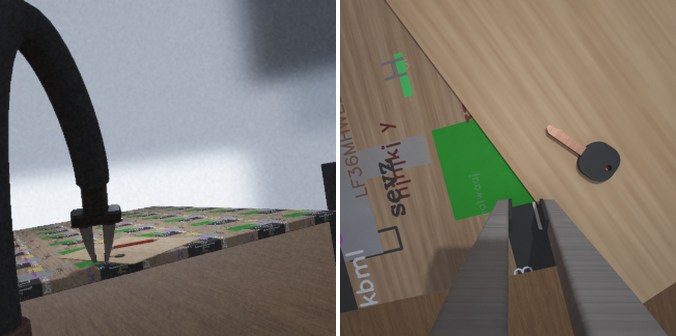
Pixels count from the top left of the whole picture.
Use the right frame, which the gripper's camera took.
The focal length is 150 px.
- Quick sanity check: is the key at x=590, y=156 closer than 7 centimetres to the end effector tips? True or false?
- True
